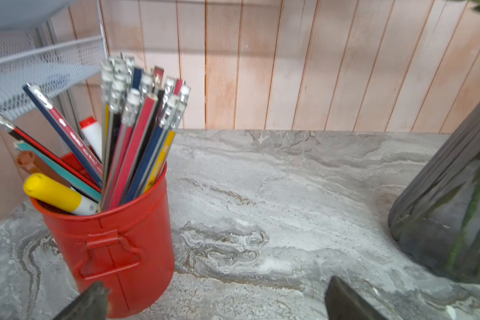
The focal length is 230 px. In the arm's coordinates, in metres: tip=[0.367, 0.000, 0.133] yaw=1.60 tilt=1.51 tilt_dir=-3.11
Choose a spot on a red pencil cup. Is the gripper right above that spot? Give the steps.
Red pencil cup: pixel (116, 243)
Where the gripper would land: below the image
Gap right in the image ≈ -0.065 m
Gap up in the image ≈ 0.045 m
Image right, in the arm's axes = (cos(yaw), sin(yaw)) = (cos(1.60), sin(1.60)) = (-0.029, 1.000)
Image up, in the arm's axes = (-sin(yaw), cos(yaw)) = (-1.000, -0.029)
Move = gap right × image right + gap up × image up = -0.065 × (-0.029, 1.000) + 0.045 × (-1.000, -0.029) = (-0.043, -0.066) m
New position = tip + move = (0.367, 0.000) + (-0.043, -0.066) = (0.324, -0.066) m
Length of the move = √((-0.043)² + (-0.066)²) = 0.079 m
Lined up (within 0.02 m)? 0.079 ≥ 0.02, so no
